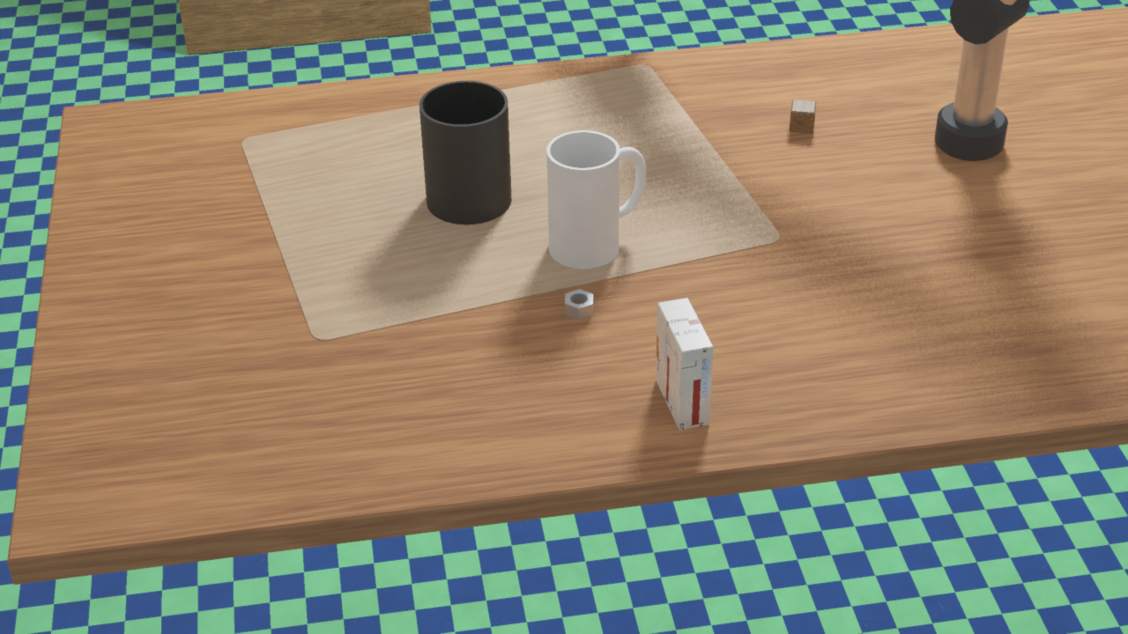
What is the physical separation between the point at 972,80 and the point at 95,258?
889 mm

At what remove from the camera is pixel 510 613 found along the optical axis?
2553 millimetres

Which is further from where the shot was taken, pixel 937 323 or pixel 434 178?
pixel 434 178

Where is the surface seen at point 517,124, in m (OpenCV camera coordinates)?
(-0.050, -0.207, 1.858)

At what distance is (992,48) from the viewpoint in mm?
1723

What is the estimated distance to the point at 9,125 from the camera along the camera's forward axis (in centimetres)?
366.1

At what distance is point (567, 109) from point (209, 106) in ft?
1.294

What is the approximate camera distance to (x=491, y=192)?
169.6 centimetres

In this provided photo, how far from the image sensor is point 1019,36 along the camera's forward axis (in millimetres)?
1997

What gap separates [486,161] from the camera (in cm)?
167.2

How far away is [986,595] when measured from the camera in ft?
8.426

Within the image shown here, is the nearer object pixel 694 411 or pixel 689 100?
pixel 694 411

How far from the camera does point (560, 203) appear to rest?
161.3cm

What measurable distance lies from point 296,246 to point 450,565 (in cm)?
105.0

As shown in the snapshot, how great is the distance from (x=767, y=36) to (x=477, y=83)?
2.318 metres

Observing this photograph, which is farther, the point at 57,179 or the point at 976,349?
the point at 57,179

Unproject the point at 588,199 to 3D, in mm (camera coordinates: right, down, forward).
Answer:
(22, -109, 1601)
